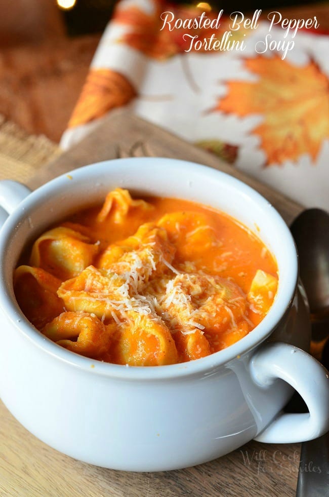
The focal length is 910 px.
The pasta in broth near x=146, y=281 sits 38.3cm from the camera.
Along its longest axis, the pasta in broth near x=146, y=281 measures 11.0cm.
